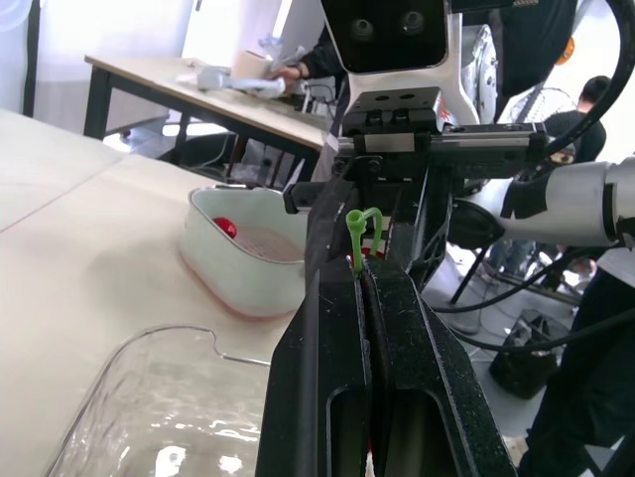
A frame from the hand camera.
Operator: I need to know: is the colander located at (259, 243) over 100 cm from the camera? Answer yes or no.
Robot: no
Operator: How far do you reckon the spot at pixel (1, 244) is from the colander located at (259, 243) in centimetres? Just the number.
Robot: 24.7
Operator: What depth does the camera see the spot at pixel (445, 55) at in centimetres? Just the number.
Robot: 13.9
